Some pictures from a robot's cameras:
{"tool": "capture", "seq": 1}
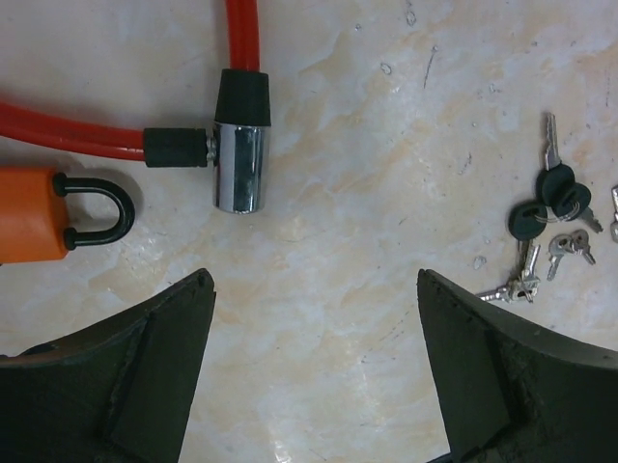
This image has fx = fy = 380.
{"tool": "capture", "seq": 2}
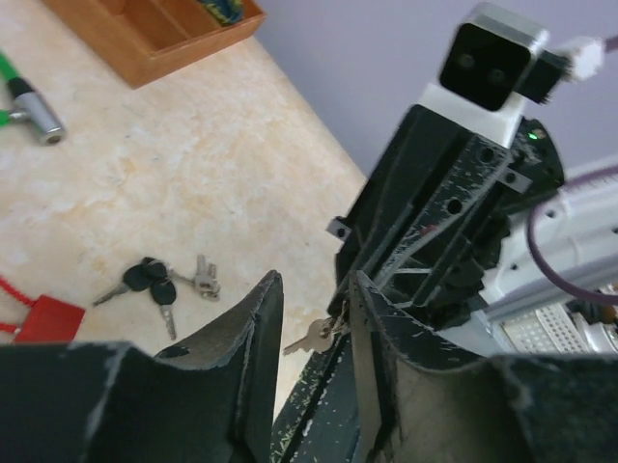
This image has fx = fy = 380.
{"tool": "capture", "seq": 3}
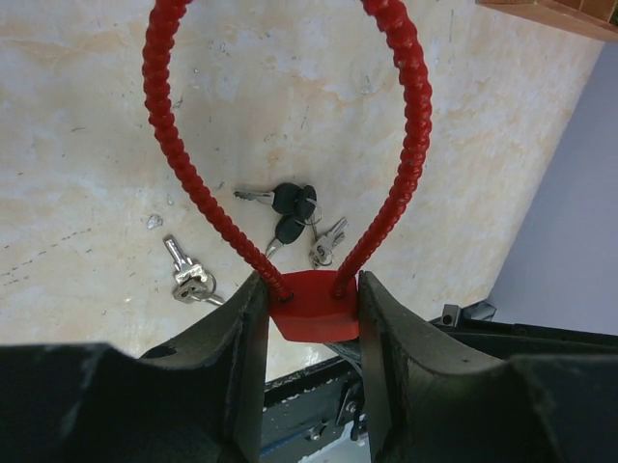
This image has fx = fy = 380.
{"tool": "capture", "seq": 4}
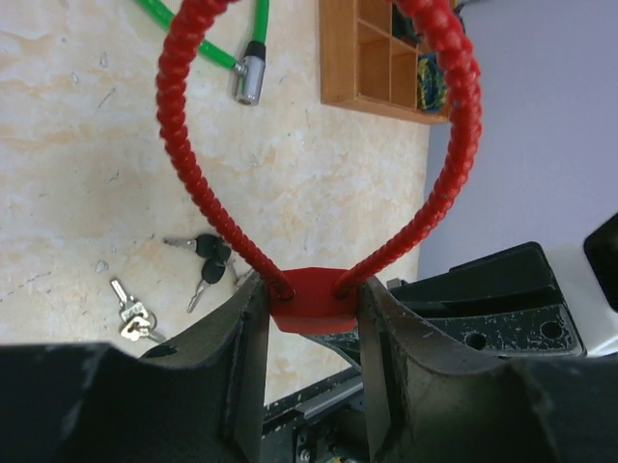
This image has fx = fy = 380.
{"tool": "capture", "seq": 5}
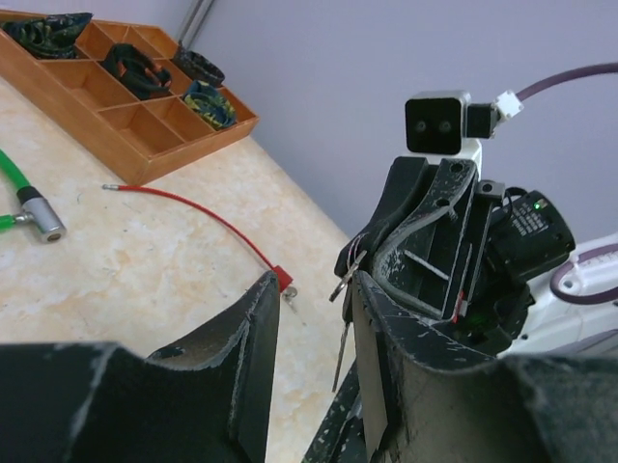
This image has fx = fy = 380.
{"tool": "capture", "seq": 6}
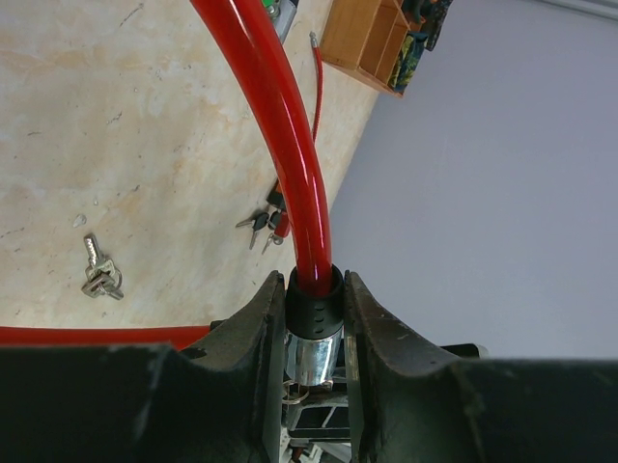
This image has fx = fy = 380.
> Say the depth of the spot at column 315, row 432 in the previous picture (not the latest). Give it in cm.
The spot at column 315, row 432 in the previous picture (not the latest) sits about 40.4 centimetres away.
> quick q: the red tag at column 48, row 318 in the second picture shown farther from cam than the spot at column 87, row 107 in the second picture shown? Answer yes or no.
No.
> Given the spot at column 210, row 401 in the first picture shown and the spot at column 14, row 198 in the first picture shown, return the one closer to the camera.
The nearer one is the spot at column 14, row 198 in the first picture shown.
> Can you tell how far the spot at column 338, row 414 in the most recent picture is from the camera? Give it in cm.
About 25.9 centimetres from the camera.
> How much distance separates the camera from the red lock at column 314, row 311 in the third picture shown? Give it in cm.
It's 13.7 centimetres away.
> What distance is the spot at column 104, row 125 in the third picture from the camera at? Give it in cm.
17.7 centimetres, roughly.
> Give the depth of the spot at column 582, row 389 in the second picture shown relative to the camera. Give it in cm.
3.1 centimetres or so.
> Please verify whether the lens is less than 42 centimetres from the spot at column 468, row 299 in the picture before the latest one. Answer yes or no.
Yes.
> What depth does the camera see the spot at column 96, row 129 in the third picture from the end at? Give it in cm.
The camera is 26.0 centimetres from the spot at column 96, row 129 in the third picture from the end.
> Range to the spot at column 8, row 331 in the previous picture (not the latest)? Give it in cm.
Roughly 28.5 centimetres from the viewpoint.
